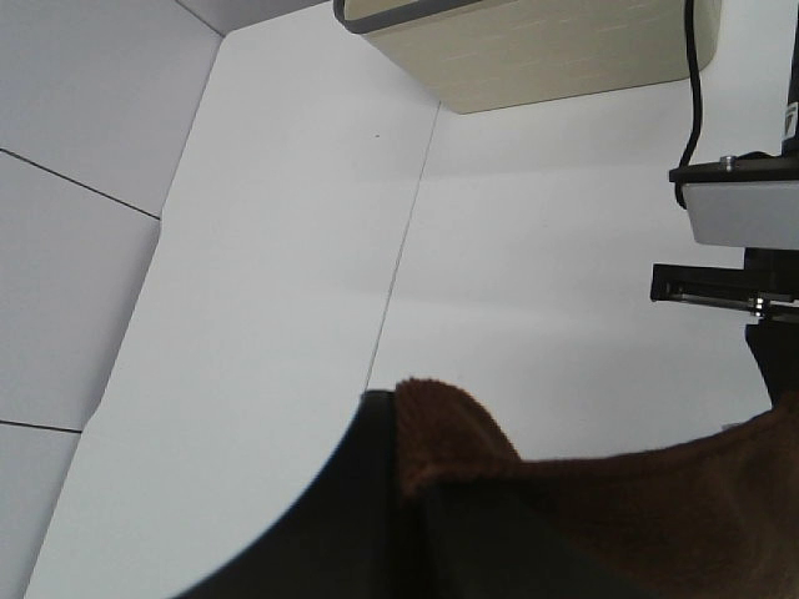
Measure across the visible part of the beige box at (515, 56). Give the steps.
Real size ≈ 29.7 cm
Edges: (387, 56), (686, 56)
Size in the image = 686 − 387 = 299 px
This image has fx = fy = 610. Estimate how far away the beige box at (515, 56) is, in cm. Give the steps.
Distance = focal length × real size / size in the image = 610 × 29.7 / 299 = 60.6 cm
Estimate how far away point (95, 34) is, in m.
1.017
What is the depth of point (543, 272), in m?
0.645
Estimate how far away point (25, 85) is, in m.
0.935
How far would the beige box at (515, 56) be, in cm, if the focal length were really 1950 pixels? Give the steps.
Distance = focal length × real size / size in the image = 1950 × 29.7 / 299 = 193.7 cm
